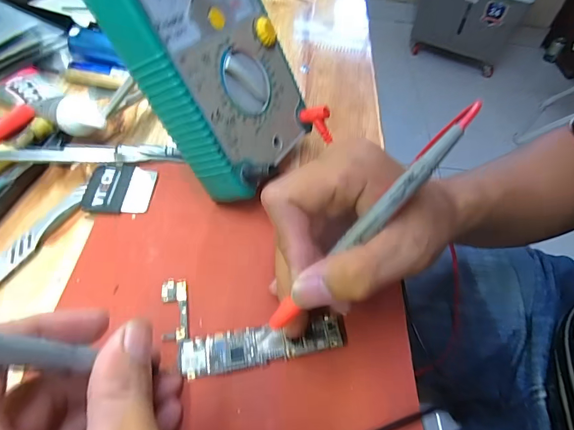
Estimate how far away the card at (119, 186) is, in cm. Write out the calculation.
Endpoints: (84, 189), (154, 190)
Actual span ~ 4.7 cm
Span in the image = sqrt((154 - 84)**2 + (190 - 189)**2) = 70 px
Focal length ~ 370 px
Distance from the camera = focal length * actual span / span in the image = 370 * 4.7 / 70 = 24.8 cm
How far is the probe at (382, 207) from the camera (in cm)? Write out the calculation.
Endpoints: (481, 104), (272, 330)
Actual span ~ 14.2 cm
Span in the image = sqrt((481 - 272)**2 + (330 - 104)**2) = 308 px
Distance from the camera = focal length * actual span / span in the image = 370 * 14.2 / 308 = 17.1 cm
